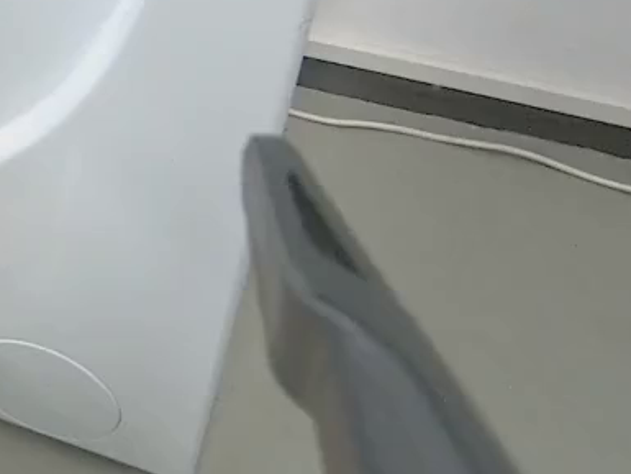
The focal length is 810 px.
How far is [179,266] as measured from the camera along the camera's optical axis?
42.5 cm

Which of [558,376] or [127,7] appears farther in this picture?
[558,376]

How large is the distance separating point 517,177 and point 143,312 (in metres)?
0.59

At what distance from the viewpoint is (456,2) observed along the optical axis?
2.903ft

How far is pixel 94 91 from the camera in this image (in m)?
0.35

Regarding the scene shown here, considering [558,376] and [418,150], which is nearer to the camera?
[558,376]

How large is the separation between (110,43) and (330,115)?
2.113 feet

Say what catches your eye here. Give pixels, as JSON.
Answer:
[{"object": "white cable", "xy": [617, 186]}]

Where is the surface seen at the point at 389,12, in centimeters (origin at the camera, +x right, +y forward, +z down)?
(7.9, 90.1, -24.4)

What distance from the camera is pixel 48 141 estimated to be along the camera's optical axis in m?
0.38

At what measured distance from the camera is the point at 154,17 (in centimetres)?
32.0

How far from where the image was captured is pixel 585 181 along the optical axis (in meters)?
0.97

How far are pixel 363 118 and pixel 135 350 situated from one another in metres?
0.55

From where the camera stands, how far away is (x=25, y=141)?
0.38m

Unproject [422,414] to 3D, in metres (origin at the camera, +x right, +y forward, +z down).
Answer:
(0.009, 0.083, 0.016)

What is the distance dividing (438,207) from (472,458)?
82.4 centimetres

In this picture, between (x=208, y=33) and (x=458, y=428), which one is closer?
(x=458, y=428)

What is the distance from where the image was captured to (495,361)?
30.54 inches
